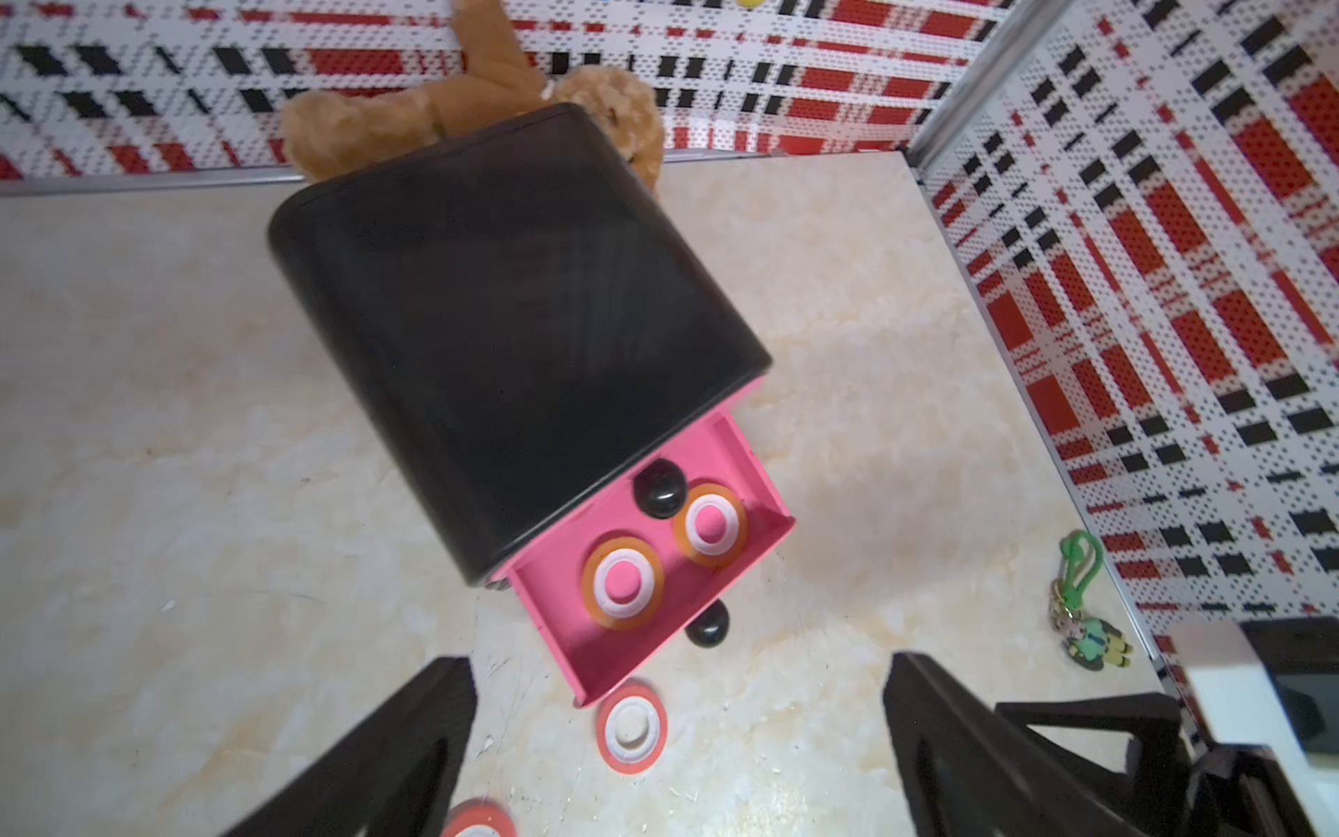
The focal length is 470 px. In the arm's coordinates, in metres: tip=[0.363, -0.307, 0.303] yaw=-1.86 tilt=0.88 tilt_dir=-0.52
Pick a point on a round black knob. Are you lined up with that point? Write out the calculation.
Round black knob: at (662, 483)
Spot straight below the gripper: (579, 635)
Gap right in the image ≈ 0.030 m
Gap up in the image ≈ 0.071 m
Image right, in the arm's axes = (cos(yaw), sin(yaw)) = (cos(-1.86), sin(-1.86)) = (-0.285, -0.958)
Image up, in the arm's axes = (-sin(yaw), cos(yaw)) = (0.958, -0.285)
Move = gap right × image right + gap up × image up = 0.030 × (-0.285, -0.958) + 0.071 × (0.958, -0.285) = (0.059, -0.049) m
Goal = tip + move = (0.363, -0.307) + (0.059, -0.049) = (0.422, -0.356) m
Length of the move = √(0.059² + (-0.049)²) = 0.077 m
Lined up (within 0.02 m)? 0.077 ≥ 0.02, so no
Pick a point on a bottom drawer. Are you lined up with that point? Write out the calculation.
Bottom drawer: at (597, 652)
Spot straight below the gripper: (579, 635)
Gap right in the image ≈ 0.011 m
Gap up in the image ≈ -0.008 m
Image right, in the arm's axes = (cos(yaw), sin(yaw)) = (cos(-1.86), sin(-1.86)) = (-0.285, -0.958)
Image up, in the arm's axes = (-sin(yaw), cos(yaw)) = (0.958, -0.285)
Move = gap right × image right + gap up × image up = 0.011 × (-0.285, -0.958) + (-0.008) × (0.958, -0.285) = (-0.011, -0.008) m
Goal = tip + move = (0.363, -0.307) + (-0.011, -0.008) = (0.352, -0.315) m
Length of the move = √((-0.011)² + (-0.008)²) = 0.014 m
Lined up (within 0.02 m)? 0.014 < 0.02, so yes
